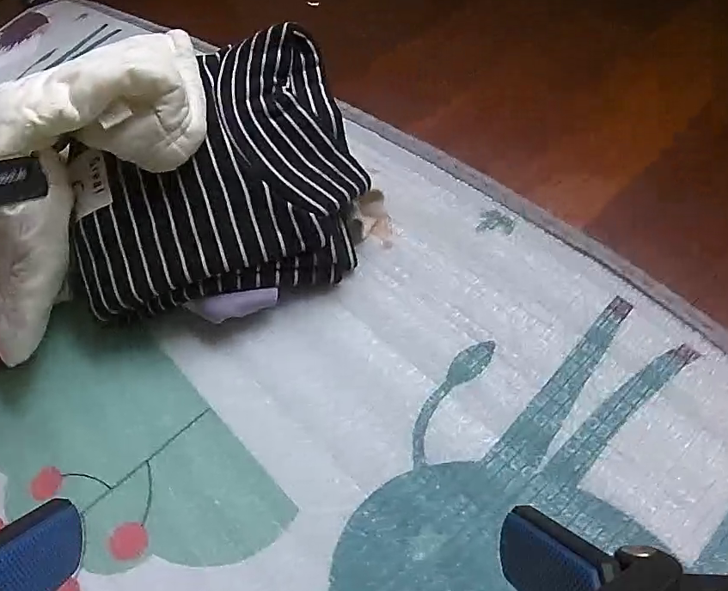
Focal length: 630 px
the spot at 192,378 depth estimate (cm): 35.7
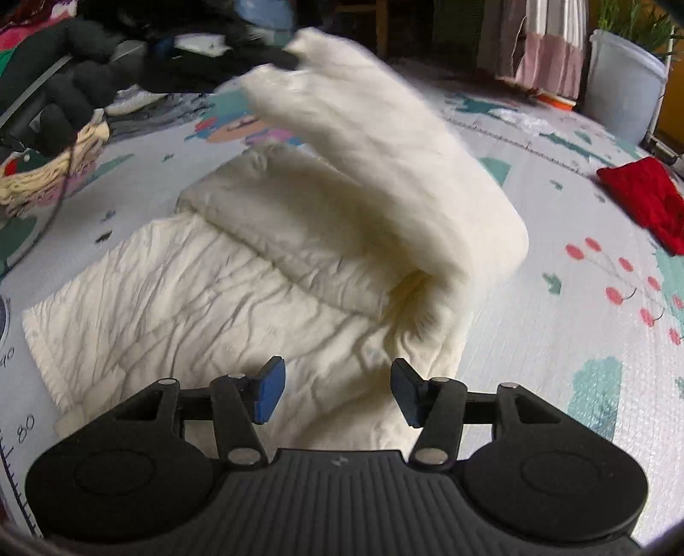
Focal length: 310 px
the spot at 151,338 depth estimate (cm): 18.3
